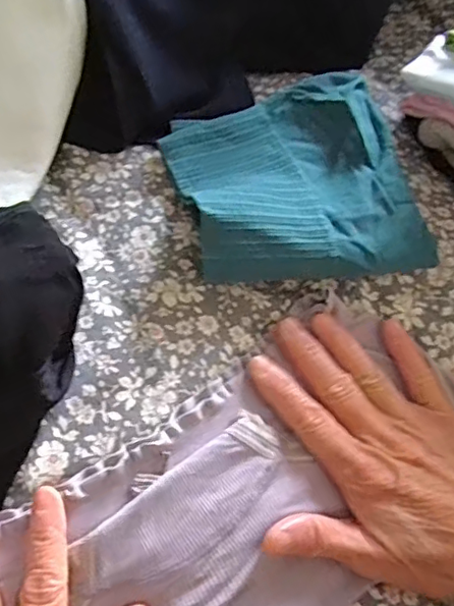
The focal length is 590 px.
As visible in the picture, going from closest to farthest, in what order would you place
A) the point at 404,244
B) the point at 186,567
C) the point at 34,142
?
1. the point at 186,567
2. the point at 404,244
3. the point at 34,142

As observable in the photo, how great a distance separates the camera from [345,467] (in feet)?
0.986

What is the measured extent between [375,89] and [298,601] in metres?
0.358

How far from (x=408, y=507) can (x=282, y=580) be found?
2.86 inches

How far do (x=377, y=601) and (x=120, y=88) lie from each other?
0.332 meters

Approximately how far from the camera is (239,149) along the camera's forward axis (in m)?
0.382

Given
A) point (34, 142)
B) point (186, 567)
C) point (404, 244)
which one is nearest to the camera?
point (186, 567)

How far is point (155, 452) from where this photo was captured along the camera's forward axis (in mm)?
290

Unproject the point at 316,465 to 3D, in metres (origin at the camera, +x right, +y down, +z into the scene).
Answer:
(0.048, 0.087, 0.308)

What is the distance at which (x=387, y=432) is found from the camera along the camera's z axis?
30.9 cm

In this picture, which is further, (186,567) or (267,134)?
(267,134)

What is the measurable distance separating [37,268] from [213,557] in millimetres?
166

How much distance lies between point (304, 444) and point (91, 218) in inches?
7.57

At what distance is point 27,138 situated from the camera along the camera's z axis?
1.220 feet

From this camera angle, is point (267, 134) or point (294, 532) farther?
point (267, 134)

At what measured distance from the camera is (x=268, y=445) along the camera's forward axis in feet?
1.001

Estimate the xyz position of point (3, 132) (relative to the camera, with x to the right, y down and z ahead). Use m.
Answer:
(-0.137, -0.104, 0.367)

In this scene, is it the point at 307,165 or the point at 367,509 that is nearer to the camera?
the point at 367,509

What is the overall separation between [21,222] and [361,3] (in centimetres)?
30.8

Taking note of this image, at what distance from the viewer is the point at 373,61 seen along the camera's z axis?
0.466 metres

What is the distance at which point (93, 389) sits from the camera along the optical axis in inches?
12.08

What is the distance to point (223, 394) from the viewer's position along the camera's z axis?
313 millimetres

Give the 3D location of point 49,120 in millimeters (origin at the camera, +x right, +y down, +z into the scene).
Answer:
(-111, -113, 375)
